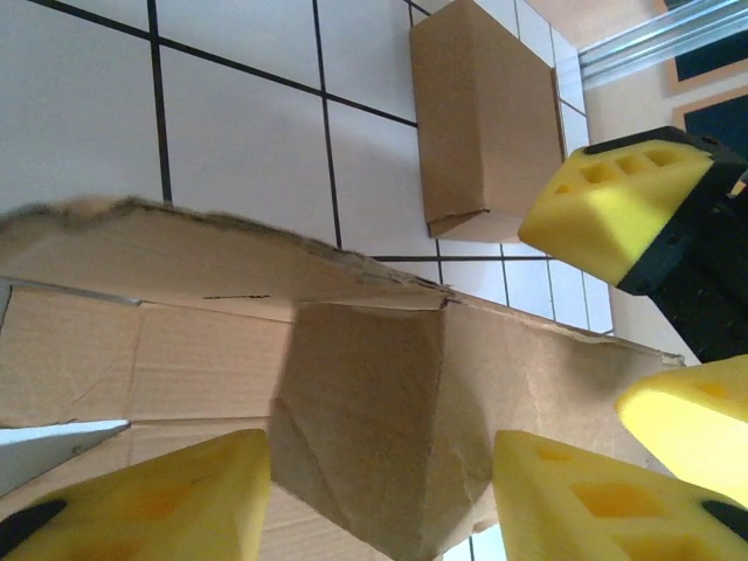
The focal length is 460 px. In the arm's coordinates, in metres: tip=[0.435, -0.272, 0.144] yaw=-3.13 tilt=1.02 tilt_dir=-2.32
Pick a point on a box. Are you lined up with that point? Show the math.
Box: at (489, 133)
Going straight down, the gripper lands at: (128, 415)
Gap right in the image ≈ 0.193 m
Gap up in the image ≈ 0.180 m
Image right, in the arm's axes = (cos(yaw), sin(yaw)) = (cos(-3.13), sin(-3.13)) = (-1.000, -0.012)
Image up, in the arm's axes = (-sin(yaw), cos(yaw)) = (0.012, -1.000)
Move = gap right × image right + gap up × image up = 0.193 × (-1.000, -0.012) + 0.180 × (0.012, -1.000) = (-0.191, -0.182) m
New position = tip + move = (0.435, -0.272) + (-0.191, -0.182) = (0.244, -0.454) m
Length of the move = √((-0.191)² + (-0.182)²) = 0.264 m
Lined up (within 0.02 m)? 0.264 ≥ 0.02, so no
